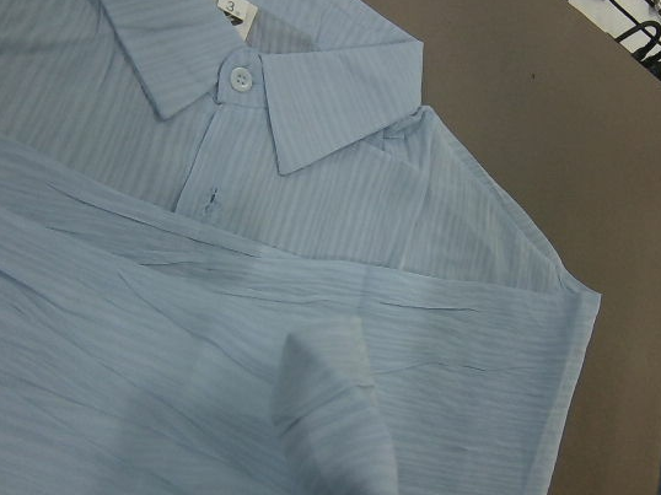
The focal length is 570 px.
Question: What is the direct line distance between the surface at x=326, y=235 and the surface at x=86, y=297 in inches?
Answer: 4.9 inches

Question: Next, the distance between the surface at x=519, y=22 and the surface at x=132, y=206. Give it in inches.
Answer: 12.0 inches

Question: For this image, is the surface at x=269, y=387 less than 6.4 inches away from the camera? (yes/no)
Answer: no

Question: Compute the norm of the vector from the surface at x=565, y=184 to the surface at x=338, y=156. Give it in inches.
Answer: 7.4 inches

